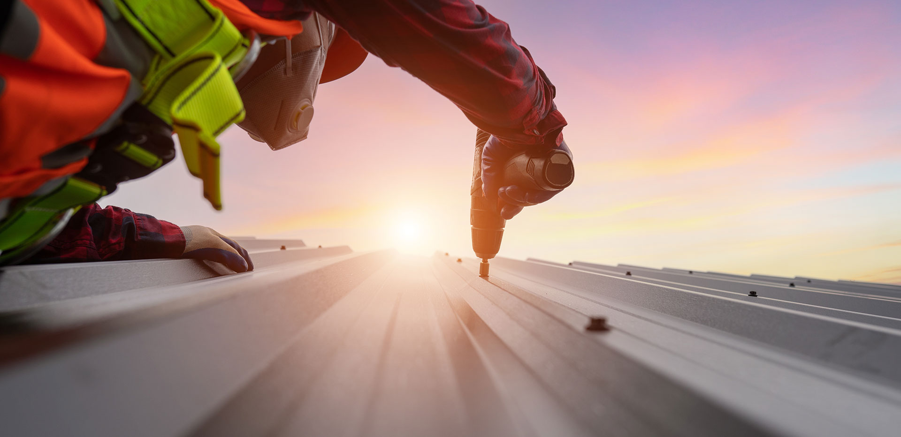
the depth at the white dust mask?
408 mm.
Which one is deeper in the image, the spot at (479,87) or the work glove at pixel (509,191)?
The work glove at pixel (509,191).
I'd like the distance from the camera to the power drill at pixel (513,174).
578 mm.
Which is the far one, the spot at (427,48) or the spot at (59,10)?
The spot at (427,48).
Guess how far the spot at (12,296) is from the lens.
314 mm.
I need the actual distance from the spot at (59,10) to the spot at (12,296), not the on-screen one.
230 mm.
